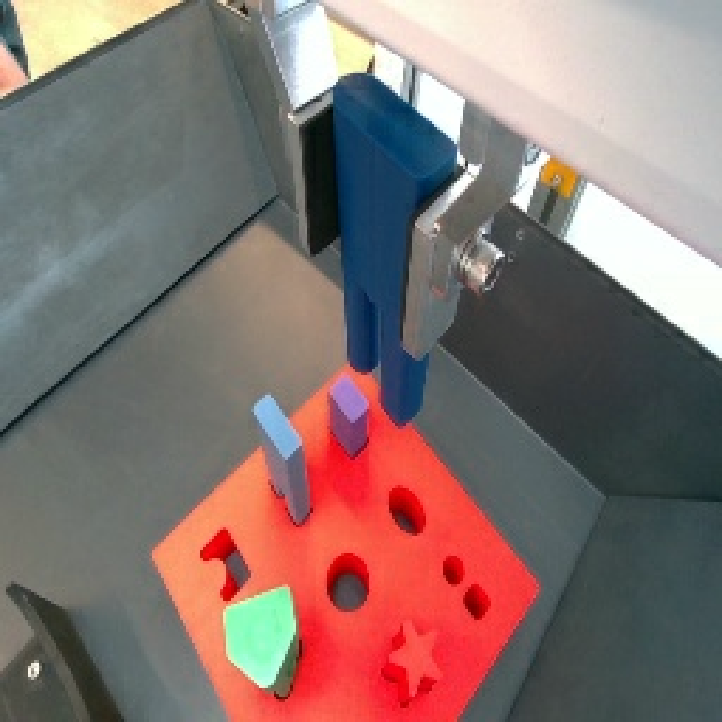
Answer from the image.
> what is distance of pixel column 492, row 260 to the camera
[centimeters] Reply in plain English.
Pixel column 492, row 260 sits 10.5 centimeters from the camera.
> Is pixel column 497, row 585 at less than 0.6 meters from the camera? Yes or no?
yes
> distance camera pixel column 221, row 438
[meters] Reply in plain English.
The range from the camera to pixel column 221, row 438 is 0.464 meters.
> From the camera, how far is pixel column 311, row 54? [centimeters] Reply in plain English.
Pixel column 311, row 54 has a depth from the camera of 12.2 centimeters.
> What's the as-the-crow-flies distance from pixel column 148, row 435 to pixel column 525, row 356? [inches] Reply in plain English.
distance from pixel column 148, row 435 to pixel column 525, row 356 is roughly 15.7 inches
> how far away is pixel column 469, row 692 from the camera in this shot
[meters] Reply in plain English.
Seen from the camera, pixel column 469, row 692 lies at a depth of 0.328 meters.
